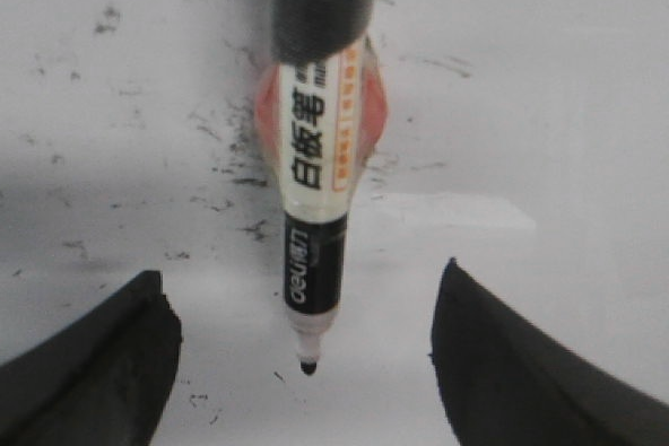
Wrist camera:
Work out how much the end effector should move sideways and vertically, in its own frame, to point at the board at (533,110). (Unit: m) Right 0.053 meters, up 0.043 meters.
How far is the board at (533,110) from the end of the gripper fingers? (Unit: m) About 0.075 meters.
